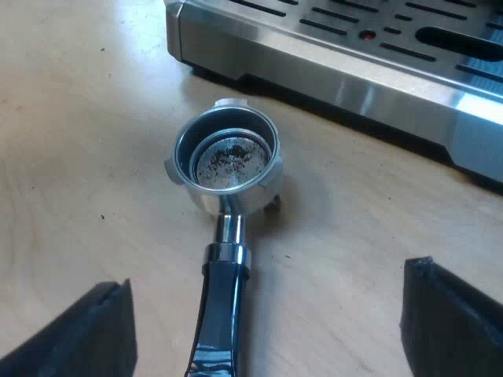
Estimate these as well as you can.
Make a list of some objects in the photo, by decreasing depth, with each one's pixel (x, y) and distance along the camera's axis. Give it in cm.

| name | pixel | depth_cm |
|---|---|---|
| silver espresso machine | [431, 70] | 28.7 |
| metal portafilter | [228, 159] | 28.0 |

